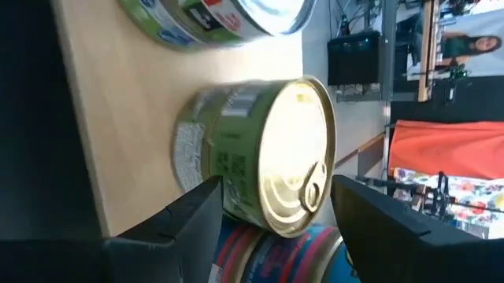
Before approaching the green-labelled tin at (252, 164), how far must I move horizontally and vertically to be lined up? In millimeters, please.
left by 13 and up by 4
How much reach is still needed along the approach axis to get level with the green-labelled tin at (252, 164)? In millimeters, please. Number only.
11
